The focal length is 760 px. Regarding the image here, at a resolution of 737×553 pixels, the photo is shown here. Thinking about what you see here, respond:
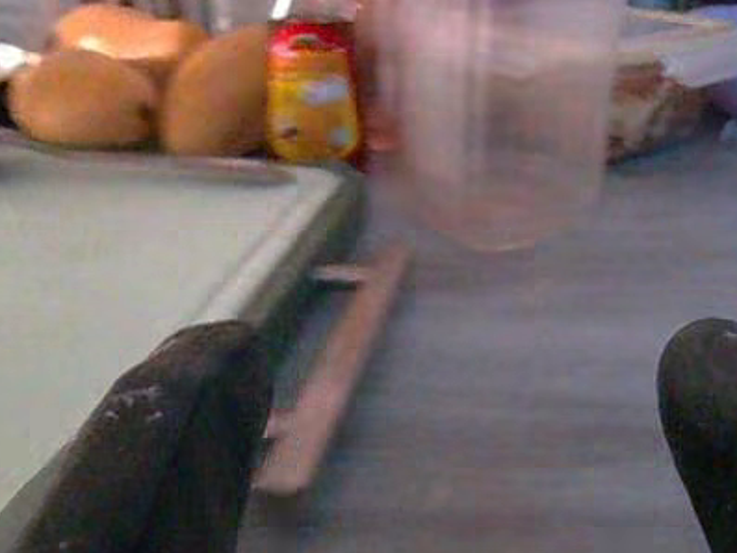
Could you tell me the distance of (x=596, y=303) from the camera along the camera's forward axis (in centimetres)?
28.0

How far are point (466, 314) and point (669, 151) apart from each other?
0.761ft

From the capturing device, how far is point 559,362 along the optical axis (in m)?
0.244

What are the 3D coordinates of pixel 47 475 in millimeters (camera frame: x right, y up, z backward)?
(-28, -18, -67)

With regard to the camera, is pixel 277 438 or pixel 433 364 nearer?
pixel 277 438

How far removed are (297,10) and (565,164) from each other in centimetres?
15.3

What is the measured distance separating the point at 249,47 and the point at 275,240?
164 millimetres

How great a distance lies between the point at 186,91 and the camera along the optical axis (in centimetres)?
39.7

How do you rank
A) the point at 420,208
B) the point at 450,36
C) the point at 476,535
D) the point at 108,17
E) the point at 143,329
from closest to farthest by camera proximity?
1. the point at 476,535
2. the point at 143,329
3. the point at 450,36
4. the point at 420,208
5. the point at 108,17

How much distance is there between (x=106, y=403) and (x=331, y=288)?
209 mm

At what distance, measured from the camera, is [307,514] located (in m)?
0.187

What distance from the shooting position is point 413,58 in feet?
1.049

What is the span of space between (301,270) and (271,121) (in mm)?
152

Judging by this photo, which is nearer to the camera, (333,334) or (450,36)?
(333,334)

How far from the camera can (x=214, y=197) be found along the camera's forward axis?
321 mm

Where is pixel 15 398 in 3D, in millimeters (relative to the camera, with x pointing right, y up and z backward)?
(-90, -32, -199)

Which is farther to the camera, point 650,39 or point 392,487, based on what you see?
point 650,39

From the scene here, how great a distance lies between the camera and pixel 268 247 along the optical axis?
278 mm

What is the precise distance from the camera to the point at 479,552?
0.175 m

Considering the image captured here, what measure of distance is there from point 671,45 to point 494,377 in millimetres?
231

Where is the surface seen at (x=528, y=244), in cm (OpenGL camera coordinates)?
(6.9, 1.4, -32.4)

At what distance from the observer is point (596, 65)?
306 millimetres

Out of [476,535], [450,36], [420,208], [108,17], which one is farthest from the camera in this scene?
[108,17]
